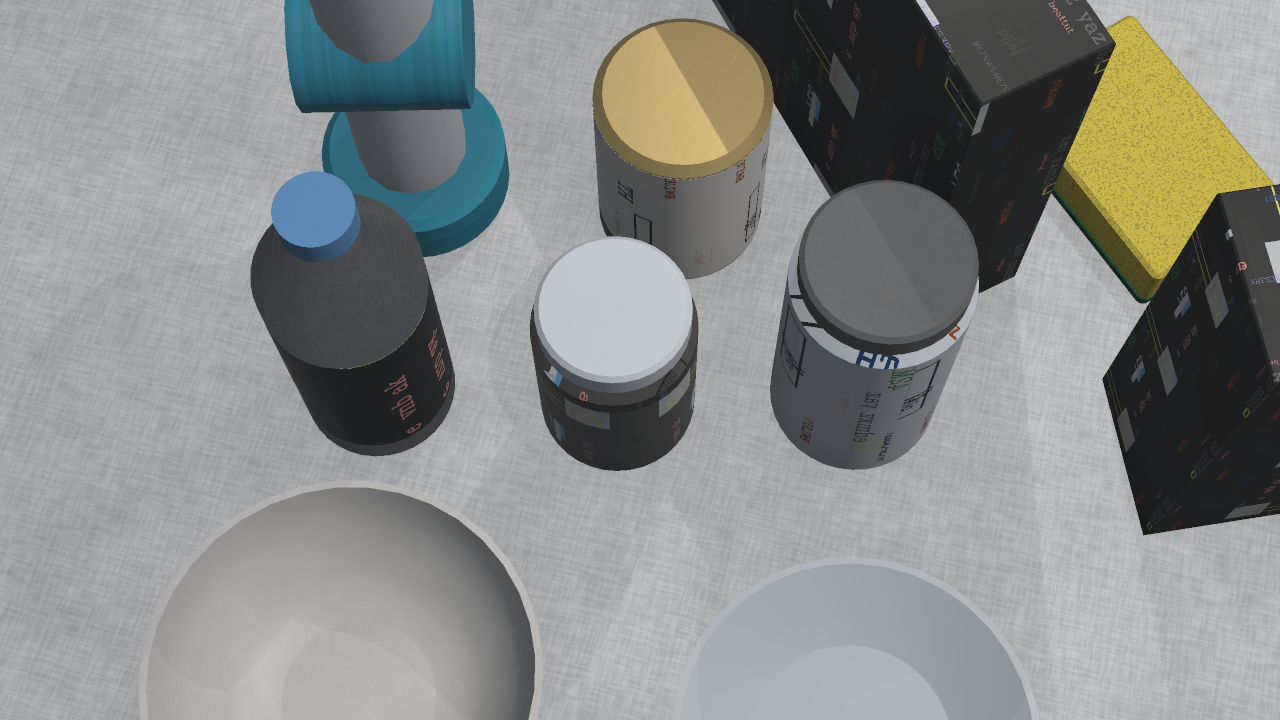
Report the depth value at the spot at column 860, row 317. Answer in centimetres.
Approximately 70.4 cm.
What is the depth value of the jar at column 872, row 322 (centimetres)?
That's 70.3 cm.
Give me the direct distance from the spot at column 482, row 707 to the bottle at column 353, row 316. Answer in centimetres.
That's roughly 18.0 cm.
